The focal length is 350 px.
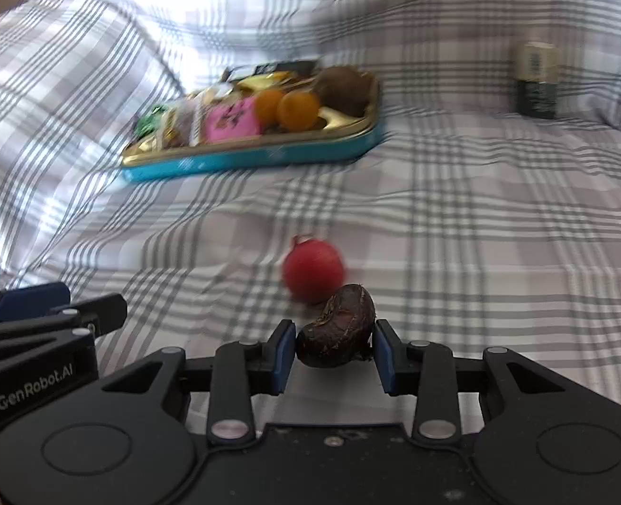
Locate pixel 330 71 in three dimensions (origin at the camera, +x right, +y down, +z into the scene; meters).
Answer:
(0.018, -0.177, 0.316)

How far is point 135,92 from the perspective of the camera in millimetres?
434

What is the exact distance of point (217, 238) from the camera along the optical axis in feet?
0.810

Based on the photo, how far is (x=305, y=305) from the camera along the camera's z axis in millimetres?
197

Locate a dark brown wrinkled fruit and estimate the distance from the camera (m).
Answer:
[338,333], 0.126 m

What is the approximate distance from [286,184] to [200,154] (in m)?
0.108

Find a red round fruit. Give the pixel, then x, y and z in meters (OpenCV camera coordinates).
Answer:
(313, 269), at (0.002, 0.009, 0.182)

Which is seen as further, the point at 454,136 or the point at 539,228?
the point at 454,136

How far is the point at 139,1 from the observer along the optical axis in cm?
39.2

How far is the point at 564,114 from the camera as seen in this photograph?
1.053 feet

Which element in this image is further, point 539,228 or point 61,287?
point 539,228

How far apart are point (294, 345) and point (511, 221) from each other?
0.177 metres

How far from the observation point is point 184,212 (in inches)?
11.62

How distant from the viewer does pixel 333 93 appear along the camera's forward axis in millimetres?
309

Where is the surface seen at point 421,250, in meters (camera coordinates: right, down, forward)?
(0.069, -0.001, 0.213)

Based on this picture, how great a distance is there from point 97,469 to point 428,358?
0.080 metres

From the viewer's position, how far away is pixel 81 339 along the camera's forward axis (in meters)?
0.090

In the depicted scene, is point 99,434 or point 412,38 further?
point 412,38

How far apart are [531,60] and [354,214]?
29.3cm
